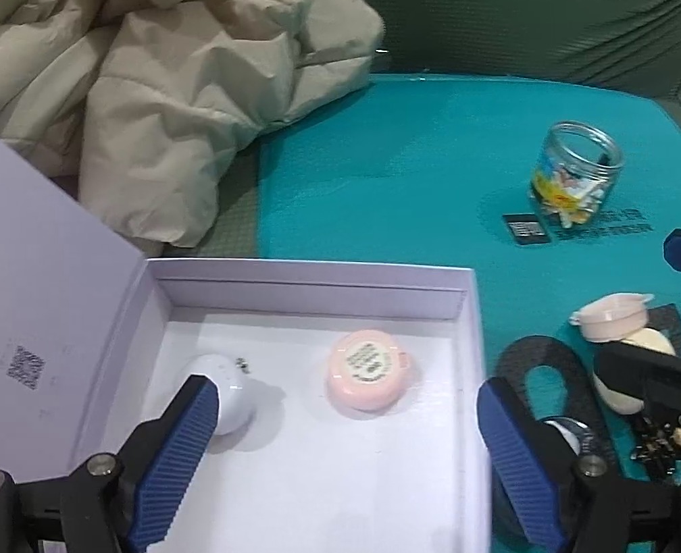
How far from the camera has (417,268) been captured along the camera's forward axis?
0.816ft

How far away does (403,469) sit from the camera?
0.750 ft

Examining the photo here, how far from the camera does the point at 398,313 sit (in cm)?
28.4

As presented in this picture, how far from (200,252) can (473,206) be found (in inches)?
9.82

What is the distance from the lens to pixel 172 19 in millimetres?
293

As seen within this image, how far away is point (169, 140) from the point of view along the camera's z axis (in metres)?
0.306

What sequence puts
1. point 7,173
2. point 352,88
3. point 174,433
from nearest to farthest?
point 174,433 < point 7,173 < point 352,88

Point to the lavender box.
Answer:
(471,441)

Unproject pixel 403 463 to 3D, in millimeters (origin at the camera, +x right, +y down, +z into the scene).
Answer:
(37, 112, 231)

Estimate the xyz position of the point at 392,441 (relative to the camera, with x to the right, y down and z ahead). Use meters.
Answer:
(0.031, 0.101, 0.240)

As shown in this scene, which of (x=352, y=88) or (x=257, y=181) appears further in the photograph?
(x=352, y=88)

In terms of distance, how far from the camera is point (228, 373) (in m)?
0.238

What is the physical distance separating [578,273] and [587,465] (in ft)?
0.976

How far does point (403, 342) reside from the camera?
279 millimetres

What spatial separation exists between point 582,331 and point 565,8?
0.532m

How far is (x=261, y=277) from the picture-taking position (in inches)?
10.78

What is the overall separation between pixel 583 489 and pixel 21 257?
27.4 centimetres

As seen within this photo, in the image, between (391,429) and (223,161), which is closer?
(391,429)
